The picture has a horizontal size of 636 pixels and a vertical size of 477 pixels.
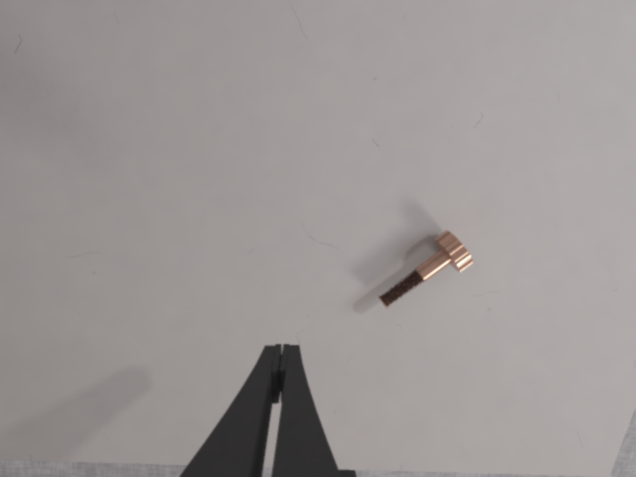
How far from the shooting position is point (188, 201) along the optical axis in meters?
0.227

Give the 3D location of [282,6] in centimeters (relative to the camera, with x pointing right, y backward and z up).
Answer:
(-1.8, -20.8, 11.7)

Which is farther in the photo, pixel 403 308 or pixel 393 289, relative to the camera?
pixel 403 308

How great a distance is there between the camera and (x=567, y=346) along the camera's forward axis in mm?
281

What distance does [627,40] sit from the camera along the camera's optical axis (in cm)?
23.3

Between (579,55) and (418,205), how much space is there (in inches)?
4.80

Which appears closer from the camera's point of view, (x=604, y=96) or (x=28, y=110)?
(x=28, y=110)

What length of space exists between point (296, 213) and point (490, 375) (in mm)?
174

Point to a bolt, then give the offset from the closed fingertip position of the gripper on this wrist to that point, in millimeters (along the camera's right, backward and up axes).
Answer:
[432,265], offset (80, -73, 32)

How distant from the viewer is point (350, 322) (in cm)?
25.7

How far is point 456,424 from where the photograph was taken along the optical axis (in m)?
0.287

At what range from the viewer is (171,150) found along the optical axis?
0.720 feet

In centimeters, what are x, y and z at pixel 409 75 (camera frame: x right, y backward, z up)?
(5.0, -22.4, 8.9)

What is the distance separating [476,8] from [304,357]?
22.2 centimetres

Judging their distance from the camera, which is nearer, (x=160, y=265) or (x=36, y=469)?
(x=160, y=265)

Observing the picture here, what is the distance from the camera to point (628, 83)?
0.240m

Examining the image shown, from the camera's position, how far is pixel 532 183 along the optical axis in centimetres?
24.8

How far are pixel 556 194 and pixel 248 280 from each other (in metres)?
0.194
